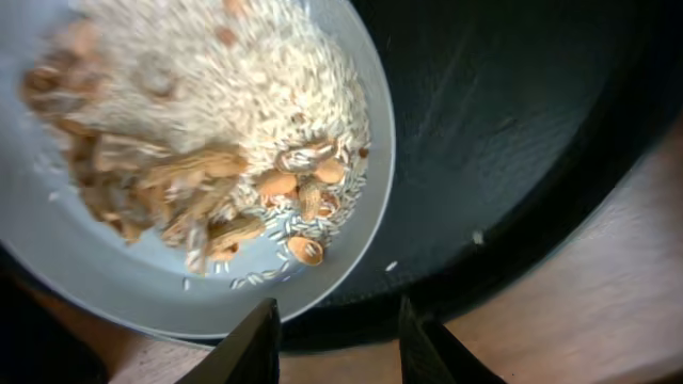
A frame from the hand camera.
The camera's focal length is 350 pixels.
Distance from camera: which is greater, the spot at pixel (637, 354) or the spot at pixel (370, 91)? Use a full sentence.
Comparing the spot at pixel (637, 354) with the spot at pixel (370, 91), the object at greater depth is the spot at pixel (637, 354).
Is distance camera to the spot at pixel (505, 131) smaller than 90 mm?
no
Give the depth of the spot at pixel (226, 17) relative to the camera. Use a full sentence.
Seen from the camera, the spot at pixel (226, 17) lies at a depth of 144 mm.
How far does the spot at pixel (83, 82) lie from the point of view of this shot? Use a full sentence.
The distance from the camera to the spot at pixel (83, 82) is 147 mm.
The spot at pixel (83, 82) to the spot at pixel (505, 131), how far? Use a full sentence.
distance from the spot at pixel (83, 82) to the spot at pixel (505, 131) is roughly 191 mm
